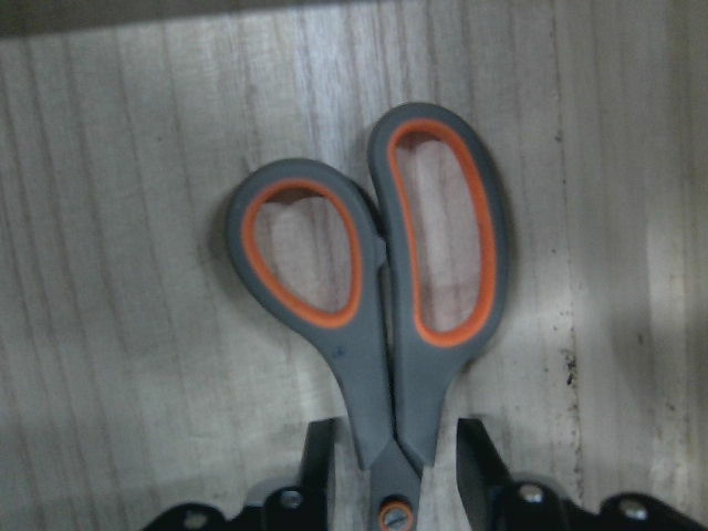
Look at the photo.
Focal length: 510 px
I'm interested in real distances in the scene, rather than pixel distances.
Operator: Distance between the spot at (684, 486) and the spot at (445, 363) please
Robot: I'd say 6.5 cm.
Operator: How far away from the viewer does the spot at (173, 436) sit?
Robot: Somewhere near 15.5 cm.
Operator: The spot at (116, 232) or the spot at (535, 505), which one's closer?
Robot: The spot at (535, 505) is closer.
